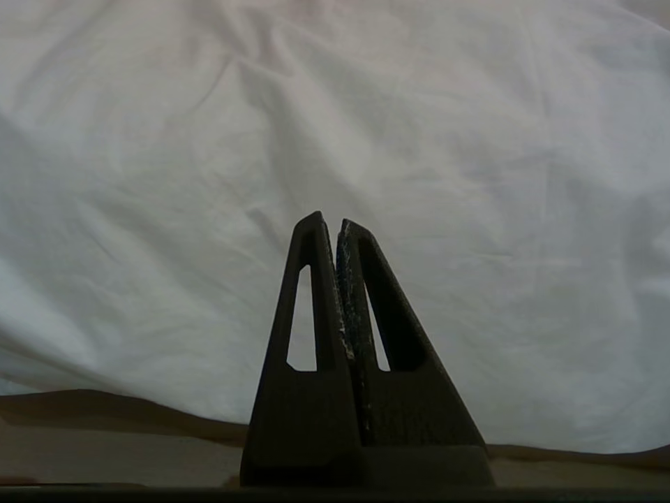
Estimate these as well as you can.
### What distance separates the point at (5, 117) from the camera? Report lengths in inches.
about 11.6 inches

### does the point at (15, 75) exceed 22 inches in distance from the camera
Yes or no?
no

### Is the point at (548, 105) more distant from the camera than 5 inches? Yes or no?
yes

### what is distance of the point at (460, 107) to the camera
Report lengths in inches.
about 12.2 inches

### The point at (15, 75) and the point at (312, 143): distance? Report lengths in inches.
about 8.9 inches

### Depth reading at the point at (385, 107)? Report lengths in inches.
about 12.1 inches

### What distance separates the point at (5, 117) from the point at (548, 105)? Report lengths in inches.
about 14.8 inches

